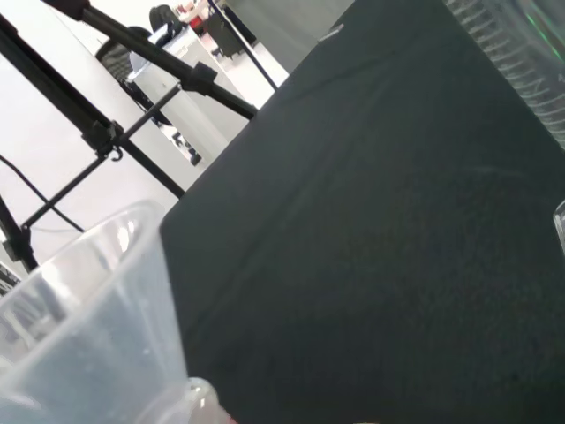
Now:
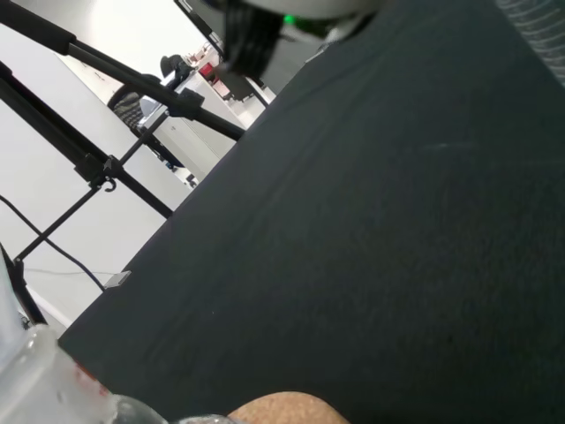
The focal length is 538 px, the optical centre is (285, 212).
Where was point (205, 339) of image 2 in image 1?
[245, 337]
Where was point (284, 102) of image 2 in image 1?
[299, 83]
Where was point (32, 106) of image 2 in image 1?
[39, 70]
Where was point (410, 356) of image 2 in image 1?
[475, 388]
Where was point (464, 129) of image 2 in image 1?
[511, 153]
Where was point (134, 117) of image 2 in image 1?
[123, 71]
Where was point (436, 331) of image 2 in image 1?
[500, 367]
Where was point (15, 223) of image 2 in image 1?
[2, 176]
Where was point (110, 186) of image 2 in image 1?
[117, 156]
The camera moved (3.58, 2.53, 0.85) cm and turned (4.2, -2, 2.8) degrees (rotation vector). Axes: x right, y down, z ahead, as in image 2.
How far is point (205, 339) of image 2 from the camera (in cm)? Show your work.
Match in image 1: (245, 337)
Lens distortion: small
Without the rotation = (245, 337) rotated by (-4.2, 2, -2.8) degrees = (270, 380)
Parallax in x = 270 − 205 = 65 px
Pixels from centre = 270 − 285 = -15 px
Depth = (focal length × move right − pixels from centre × move ahead) / parallax = (538 × 3.58 − (-15) × 0.85) / 65 = (1926.04 − (-12.75)) / 65 = 1938.79 / 65 = 29.8 cm
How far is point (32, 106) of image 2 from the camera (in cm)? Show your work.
Match in image 1: (39, 70)
Lens distortion: small
Without the rotation = (39, 70) rotated by (-4.2, 2, -2.8) degrees = (59, 125)
Parallax in x = 59 − 32 = 27 px
Pixels from centre = 59 − 285 = -226 px
Depth = (focal length × move right − pixels from centre × move ahead) / parallax = (538 × 3.58 − (-226) × 0.85) / 27 = (1926.04 − (-192.1)) / 27 = 2118.14 / 27 = 78.4 cm
